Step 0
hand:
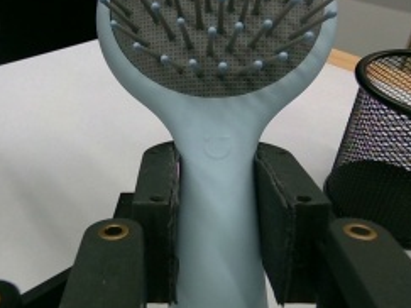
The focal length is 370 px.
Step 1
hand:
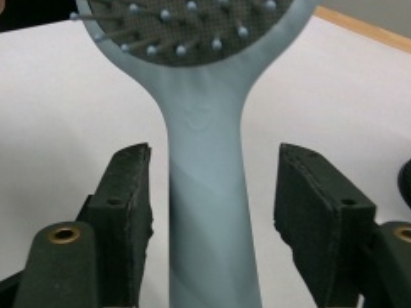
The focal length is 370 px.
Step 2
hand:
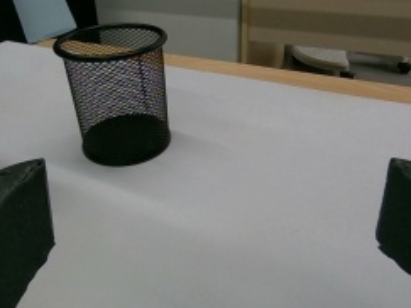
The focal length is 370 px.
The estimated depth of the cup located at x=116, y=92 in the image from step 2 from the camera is 27.4 cm.
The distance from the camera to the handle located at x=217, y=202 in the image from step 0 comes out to 8.2 cm.
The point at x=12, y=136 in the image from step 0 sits 32.2 cm from the camera.
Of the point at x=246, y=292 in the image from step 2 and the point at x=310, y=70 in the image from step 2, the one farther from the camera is the point at x=310, y=70 in the image from step 2.
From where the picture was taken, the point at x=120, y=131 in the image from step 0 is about 33.5 cm away.
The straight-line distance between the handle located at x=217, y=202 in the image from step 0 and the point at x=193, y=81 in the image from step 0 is 2.8 cm.
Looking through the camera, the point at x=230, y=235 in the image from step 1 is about 10.3 cm away.
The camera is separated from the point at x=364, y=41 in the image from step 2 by 135.6 cm.
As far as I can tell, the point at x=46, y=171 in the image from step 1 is 23.8 cm from the camera.
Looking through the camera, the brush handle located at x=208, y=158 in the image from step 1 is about 10.6 cm away.
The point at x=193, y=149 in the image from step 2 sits 33.0 cm from the camera.
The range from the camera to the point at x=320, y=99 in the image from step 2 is 40.4 cm.
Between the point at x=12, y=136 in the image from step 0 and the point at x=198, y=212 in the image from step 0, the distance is 29.8 cm.
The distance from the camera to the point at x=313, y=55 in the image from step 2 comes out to 195.7 cm.
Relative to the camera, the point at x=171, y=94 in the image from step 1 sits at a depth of 10.7 cm.
